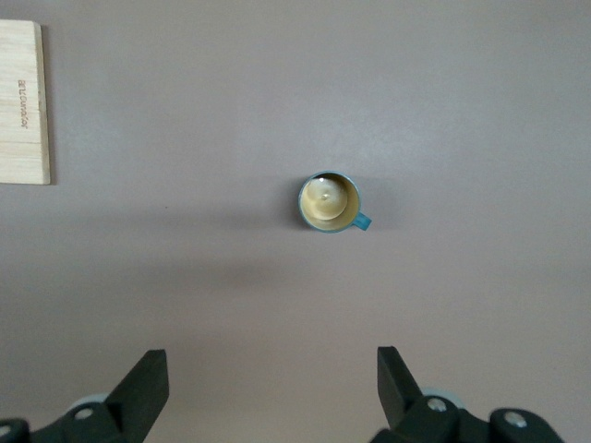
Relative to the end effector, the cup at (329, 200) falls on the right.
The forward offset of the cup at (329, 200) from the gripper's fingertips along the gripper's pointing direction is 41 centimetres.
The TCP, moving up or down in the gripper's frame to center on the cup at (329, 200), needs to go 5 centimetres up.
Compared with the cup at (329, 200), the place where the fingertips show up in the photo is lower.
